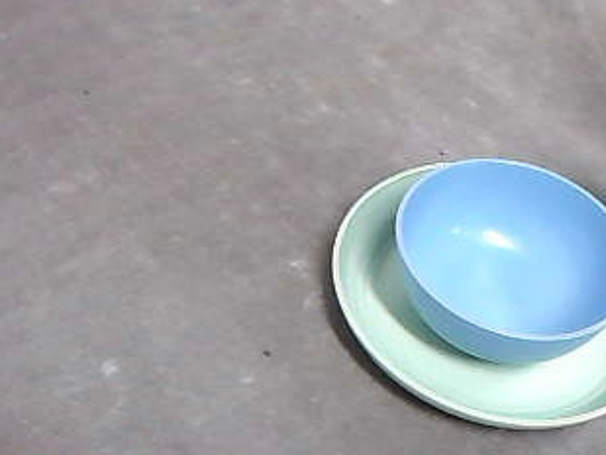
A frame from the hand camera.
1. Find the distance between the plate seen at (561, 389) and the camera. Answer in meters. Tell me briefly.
The depth of the plate seen at (561, 389) is 0.476 m.
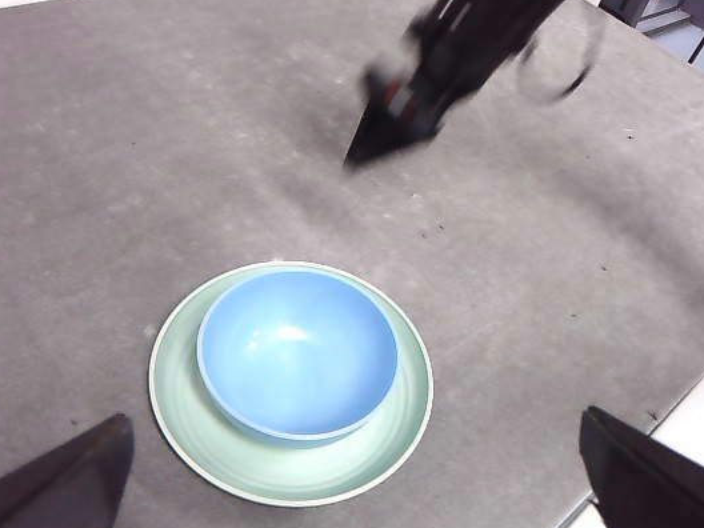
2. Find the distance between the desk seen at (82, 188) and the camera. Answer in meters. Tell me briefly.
The depth of the desk seen at (82, 188) is 0.544 m.
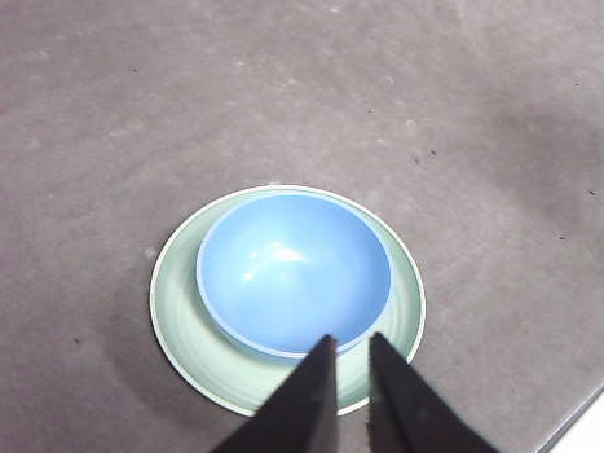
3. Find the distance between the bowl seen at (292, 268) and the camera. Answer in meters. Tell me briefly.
The depth of the bowl seen at (292, 268) is 0.469 m.
